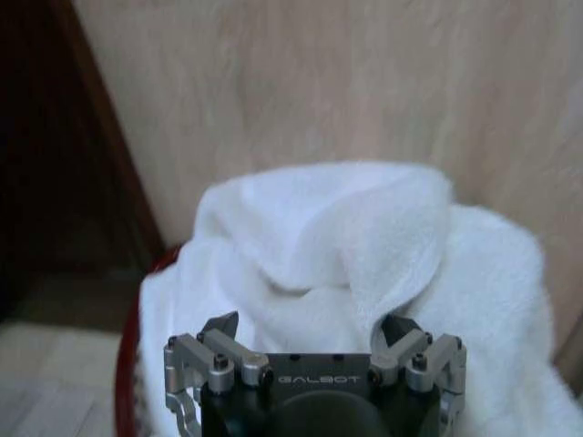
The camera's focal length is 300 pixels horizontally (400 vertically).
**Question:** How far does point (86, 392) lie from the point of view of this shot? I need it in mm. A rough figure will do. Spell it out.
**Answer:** Seven hundred thirty-six millimetres.

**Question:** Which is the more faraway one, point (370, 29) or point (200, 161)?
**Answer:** Point (200, 161).

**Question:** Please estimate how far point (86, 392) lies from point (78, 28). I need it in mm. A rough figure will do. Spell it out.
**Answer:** Seven hundred thirty-two millimetres.

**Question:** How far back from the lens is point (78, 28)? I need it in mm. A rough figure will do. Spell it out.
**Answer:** Two hundred sixty-nine millimetres.

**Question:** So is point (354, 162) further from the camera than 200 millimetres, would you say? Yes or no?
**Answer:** Yes.

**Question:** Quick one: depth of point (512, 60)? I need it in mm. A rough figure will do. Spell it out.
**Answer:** Two hundred twenty-six millimetres.

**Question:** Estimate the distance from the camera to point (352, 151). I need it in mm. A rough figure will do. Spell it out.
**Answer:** Two hundred eighty-nine millimetres.

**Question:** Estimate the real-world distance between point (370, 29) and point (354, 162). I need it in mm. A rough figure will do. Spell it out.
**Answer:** Ninety-three millimetres.

